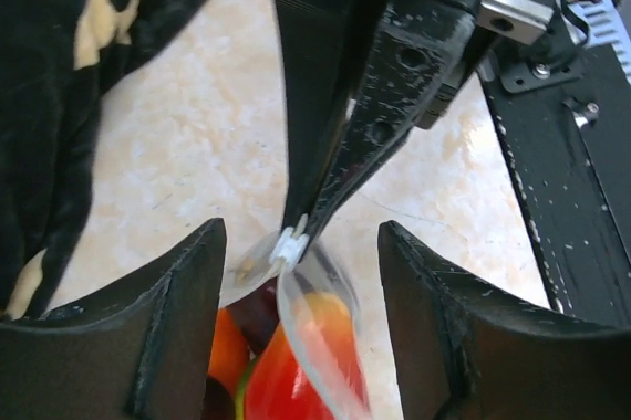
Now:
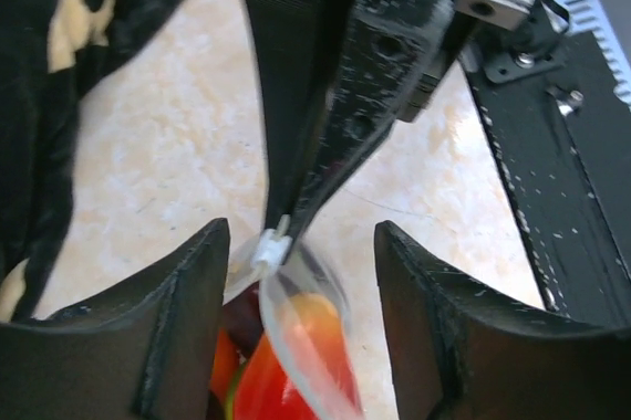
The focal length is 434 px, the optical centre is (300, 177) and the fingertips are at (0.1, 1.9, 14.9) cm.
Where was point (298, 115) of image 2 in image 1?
[320, 119]
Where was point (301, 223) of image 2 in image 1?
[319, 223]
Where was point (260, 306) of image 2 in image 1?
[277, 301]
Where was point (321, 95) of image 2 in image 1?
[343, 101]
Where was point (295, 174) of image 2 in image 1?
[314, 175]
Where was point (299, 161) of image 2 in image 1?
[318, 163]
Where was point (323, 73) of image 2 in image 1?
[346, 79]
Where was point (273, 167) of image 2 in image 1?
[294, 168]
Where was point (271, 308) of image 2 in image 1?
[287, 304]
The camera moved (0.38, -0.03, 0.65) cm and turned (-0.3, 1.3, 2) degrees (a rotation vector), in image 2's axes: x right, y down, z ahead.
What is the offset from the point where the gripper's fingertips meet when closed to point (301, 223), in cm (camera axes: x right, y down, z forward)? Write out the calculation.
In image 1: (319, 223)
Lens distortion: small
Corrected for the turn = (319, 223) rotated by (0.3, -1.3, -2) degrees = (311, 220)
Disparity in x = 311 - 301 = 10 px
Pixels from centre = 311 - 300 = 11 px
Depth = (focal length * move right - pixels from centre * move ahead) / disparity = (434 * 0.38 - 11 * 0.65) / 10 = (164.92 - 7.15) / 10 = 157.77 / 10 = 15.8 cm
Right of the camera = (x - centre x) * depth / focal length = (301 - 300) * 15.8 / 434 = 0.0 cm
Down from the camera = (y - centre y) * depth / focal length = (223 - 177) * 15.8 / 434 = 1.7 cm
From the fingertips = (right, down, depth) - fingertips = (0.0, 1.7, 15.8) - (0.1, 1.9, 14.9) = (-0.1, -0.2, 0.9) cm
Would the fingertips close on that exact spot? maybe
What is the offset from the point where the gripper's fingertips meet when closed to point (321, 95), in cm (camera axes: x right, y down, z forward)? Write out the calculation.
In image 1: (343, 101)
Lens distortion: small
Corrected for the turn = (343, 101) rotated by (0.3, -1.3, -2) degrees = (330, 98)
Disparity in x = 330 - 321 = 9 px, too small to triangulate
Depth by eye: about 13.6 cm
Right of the camera = (x - centre x) * depth / focal length = (321 - 300) * 13.6 / 434 = 0.7 cm
Down from the camera = (y - centre y) * depth / focal length = (95 - 177) * 13.6 / 434 = -2.6 cm
From the fingertips = (right, down, depth) - fingertips = (0.7, -2.6, 13.6) - (0.1, 1.9, 14.9) = (0.6, -4.5, -1.3) cm
Would the fingertips close on that exact spot? no
